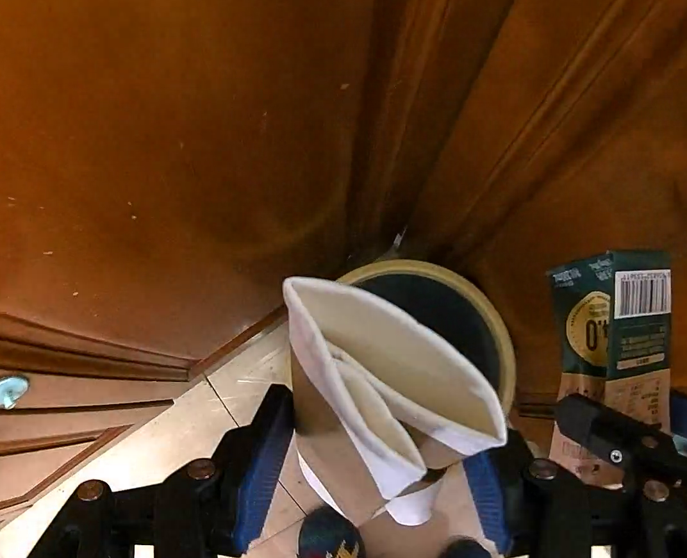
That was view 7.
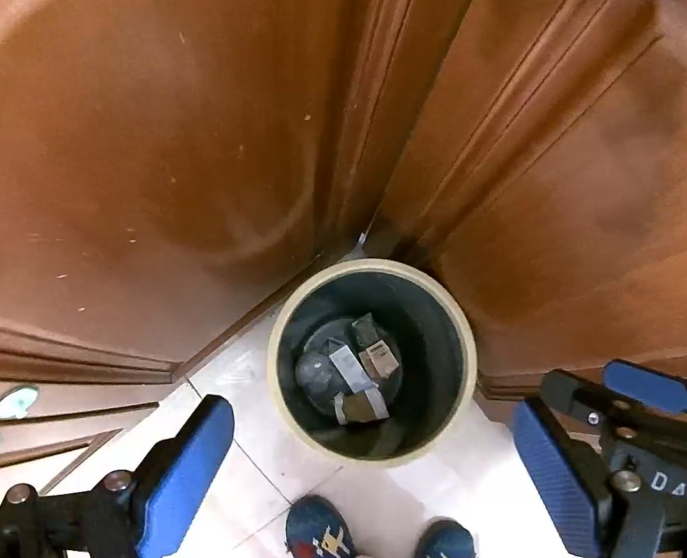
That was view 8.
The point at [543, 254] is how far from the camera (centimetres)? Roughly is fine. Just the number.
28
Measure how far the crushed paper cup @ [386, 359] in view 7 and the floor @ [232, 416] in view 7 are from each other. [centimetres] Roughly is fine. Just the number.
61
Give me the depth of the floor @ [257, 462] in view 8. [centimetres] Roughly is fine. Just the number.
61
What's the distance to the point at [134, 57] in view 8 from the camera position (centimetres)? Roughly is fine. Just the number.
9
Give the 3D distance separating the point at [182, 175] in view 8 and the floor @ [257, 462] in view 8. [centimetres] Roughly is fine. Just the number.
57
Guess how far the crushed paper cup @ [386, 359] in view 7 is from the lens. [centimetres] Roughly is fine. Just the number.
9
